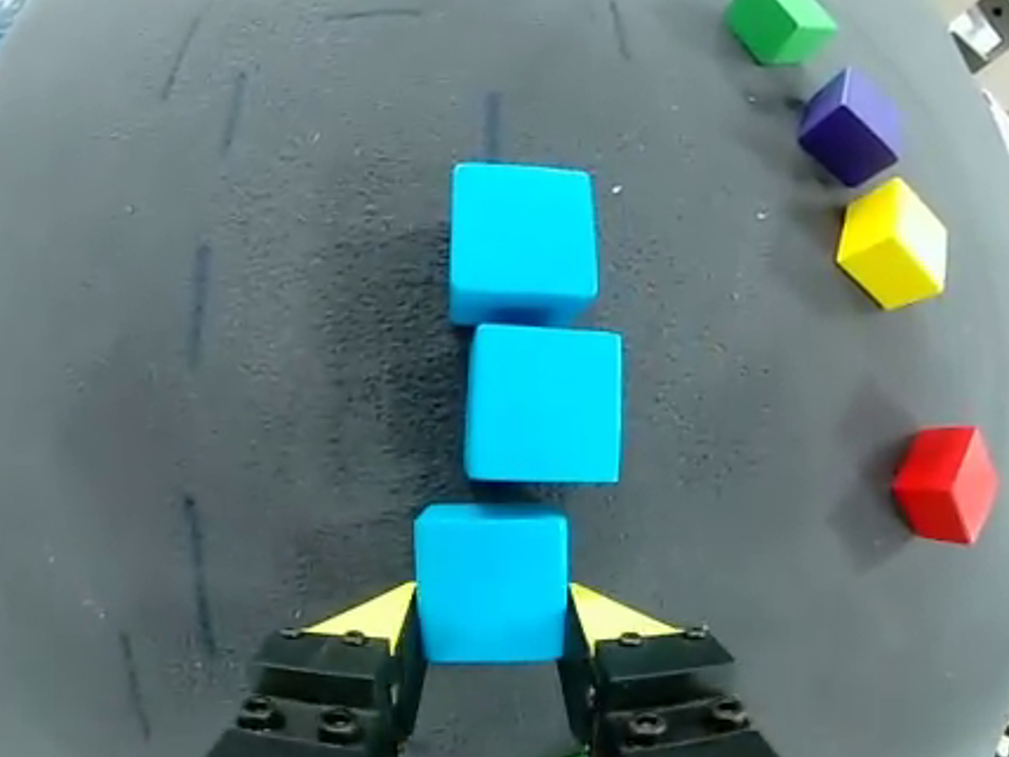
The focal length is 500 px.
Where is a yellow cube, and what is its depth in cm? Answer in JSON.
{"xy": [894, 245], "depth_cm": 11.0}
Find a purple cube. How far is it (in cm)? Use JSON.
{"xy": [852, 123], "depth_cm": 11.4}
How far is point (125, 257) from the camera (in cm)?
11.5
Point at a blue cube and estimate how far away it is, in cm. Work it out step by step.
Pixel: (523, 264)
Opposite edges: (450, 243), (596, 243)
Size in the image = 596 - 450 = 146 px
True size ~ 3.0 cm
Depth = focal length * true size / size in the image = 500 * 3.0 / 146 = 10.3 cm
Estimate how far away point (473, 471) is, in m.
0.091
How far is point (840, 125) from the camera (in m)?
0.119
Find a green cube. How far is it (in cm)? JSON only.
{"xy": [763, 17], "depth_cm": 12.4}
